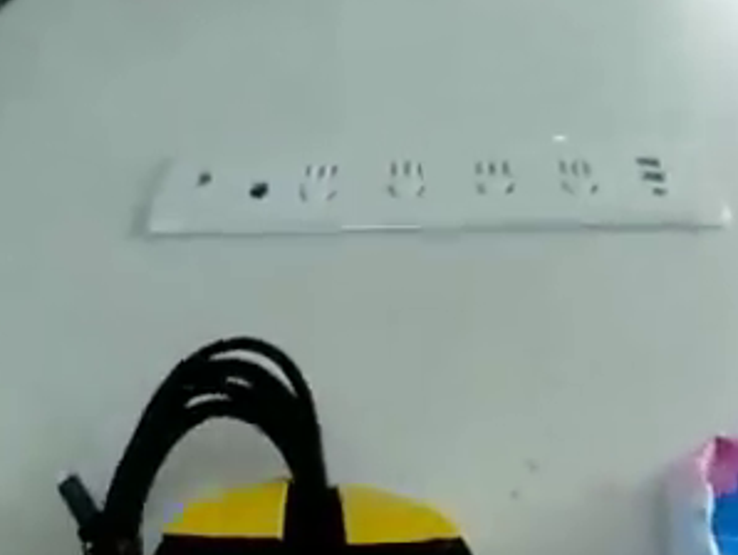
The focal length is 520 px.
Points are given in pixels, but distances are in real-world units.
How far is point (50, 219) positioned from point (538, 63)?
306mm

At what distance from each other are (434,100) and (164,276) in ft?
0.561

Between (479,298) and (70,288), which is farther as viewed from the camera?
(70,288)

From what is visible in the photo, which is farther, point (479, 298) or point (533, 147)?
point (533, 147)

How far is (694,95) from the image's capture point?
0.875 ft

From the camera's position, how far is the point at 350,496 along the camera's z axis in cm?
10.3

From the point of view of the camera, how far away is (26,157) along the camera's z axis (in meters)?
0.302

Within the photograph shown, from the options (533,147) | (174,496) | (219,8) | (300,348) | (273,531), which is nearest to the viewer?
(273,531)

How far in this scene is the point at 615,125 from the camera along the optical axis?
25.5 centimetres

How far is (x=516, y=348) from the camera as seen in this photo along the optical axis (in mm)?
190

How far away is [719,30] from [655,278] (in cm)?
27.3

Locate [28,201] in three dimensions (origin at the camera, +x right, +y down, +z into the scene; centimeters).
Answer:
(-20.8, -4.5, 27.2)

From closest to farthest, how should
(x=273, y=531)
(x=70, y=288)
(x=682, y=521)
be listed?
(x=273, y=531)
(x=682, y=521)
(x=70, y=288)

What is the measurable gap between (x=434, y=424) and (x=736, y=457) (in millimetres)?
112

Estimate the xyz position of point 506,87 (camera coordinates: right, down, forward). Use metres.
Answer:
(0.081, -0.107, 0.281)

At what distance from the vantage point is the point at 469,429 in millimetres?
174

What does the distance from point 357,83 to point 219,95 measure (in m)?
0.088

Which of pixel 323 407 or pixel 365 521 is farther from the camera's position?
pixel 323 407

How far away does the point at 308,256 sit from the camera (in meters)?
0.225

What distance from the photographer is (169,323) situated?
211 millimetres

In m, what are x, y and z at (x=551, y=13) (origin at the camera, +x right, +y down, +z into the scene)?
(0.136, -0.188, 0.331)

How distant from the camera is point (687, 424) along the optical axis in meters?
0.162

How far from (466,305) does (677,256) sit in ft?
0.330
